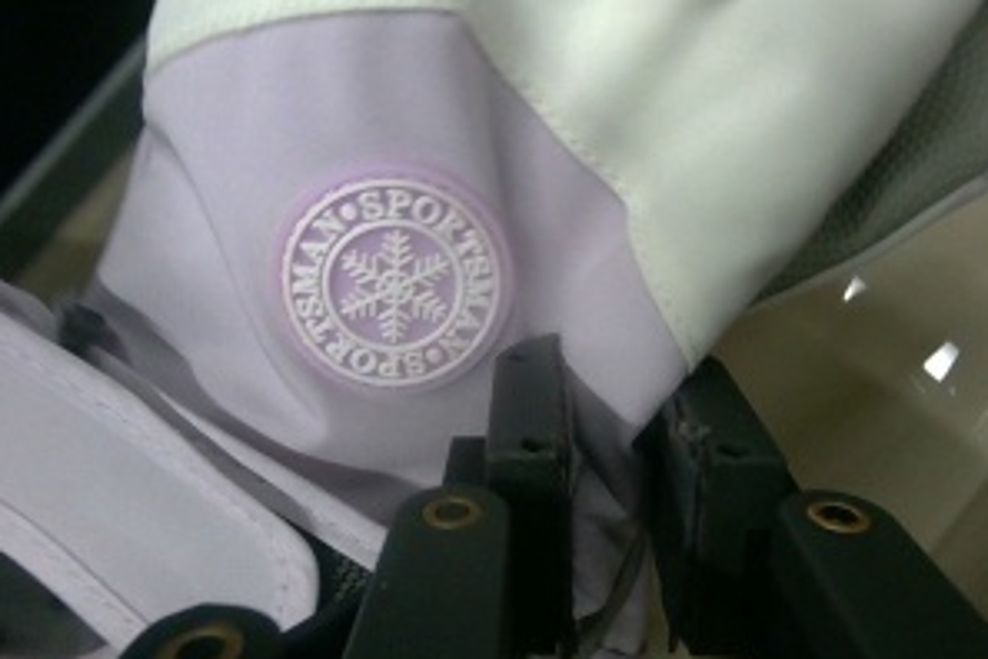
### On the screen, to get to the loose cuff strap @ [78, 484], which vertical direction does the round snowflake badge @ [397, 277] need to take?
down

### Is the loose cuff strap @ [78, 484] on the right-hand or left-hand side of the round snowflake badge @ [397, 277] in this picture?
left

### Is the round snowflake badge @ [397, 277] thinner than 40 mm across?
yes

